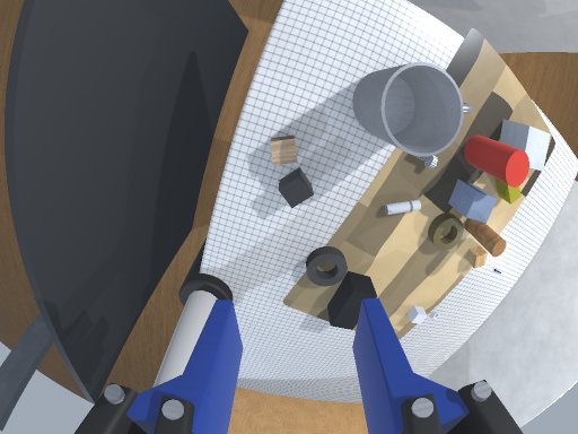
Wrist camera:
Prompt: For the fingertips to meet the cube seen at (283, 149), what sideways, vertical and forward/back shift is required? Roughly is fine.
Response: 1 cm to the left, 2 cm up, 23 cm forward

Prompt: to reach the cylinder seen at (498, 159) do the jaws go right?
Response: yes

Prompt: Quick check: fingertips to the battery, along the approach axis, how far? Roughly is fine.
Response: 25 cm

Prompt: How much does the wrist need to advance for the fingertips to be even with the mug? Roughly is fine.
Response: 26 cm

